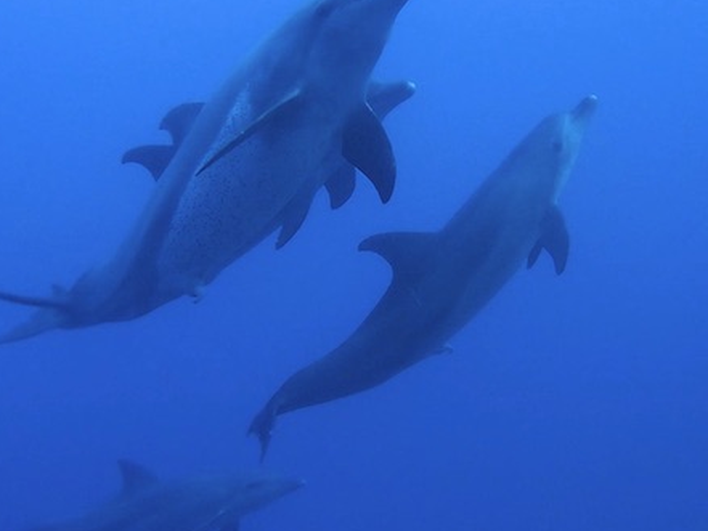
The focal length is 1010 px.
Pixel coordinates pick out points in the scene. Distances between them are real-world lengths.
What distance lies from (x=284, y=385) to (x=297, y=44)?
5.86 ft

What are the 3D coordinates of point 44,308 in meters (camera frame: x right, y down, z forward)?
(-1.62, 0.23, 5.45)

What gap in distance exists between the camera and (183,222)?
490cm

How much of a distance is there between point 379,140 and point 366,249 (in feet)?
3.28

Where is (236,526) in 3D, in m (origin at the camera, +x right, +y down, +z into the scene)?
(-1.19, 2.67, 10.47)

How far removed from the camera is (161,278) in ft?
16.8

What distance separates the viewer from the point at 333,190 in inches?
213

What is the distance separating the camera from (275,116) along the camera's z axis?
4.53m

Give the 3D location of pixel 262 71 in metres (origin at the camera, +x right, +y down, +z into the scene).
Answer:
(-0.43, -0.91, 4.80)

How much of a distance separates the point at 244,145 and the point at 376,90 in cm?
95

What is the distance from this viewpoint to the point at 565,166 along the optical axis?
577 centimetres

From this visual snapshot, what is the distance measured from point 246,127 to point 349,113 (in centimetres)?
51

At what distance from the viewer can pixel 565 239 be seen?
19.3ft

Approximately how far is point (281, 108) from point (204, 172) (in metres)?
0.54

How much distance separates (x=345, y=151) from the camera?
4819mm

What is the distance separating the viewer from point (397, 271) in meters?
5.27

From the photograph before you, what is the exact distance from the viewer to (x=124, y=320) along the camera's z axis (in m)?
5.45

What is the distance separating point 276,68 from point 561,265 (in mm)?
2266

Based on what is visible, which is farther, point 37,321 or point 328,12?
point 37,321
